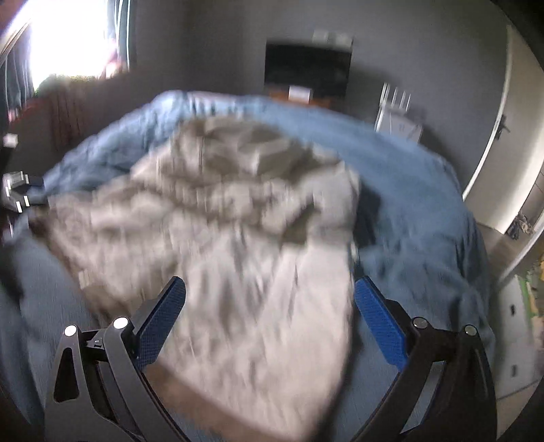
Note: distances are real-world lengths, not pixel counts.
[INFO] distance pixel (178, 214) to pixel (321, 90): 161.0 cm
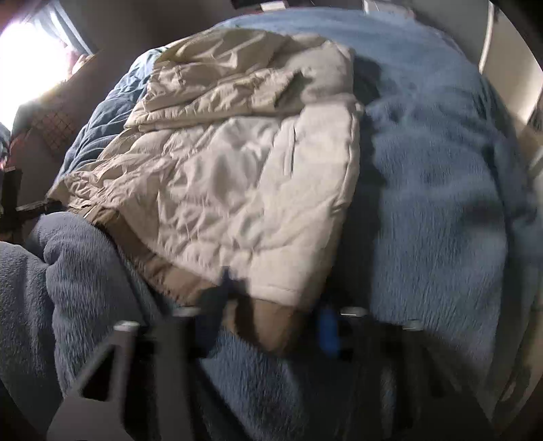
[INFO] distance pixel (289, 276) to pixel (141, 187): 18.9 cm
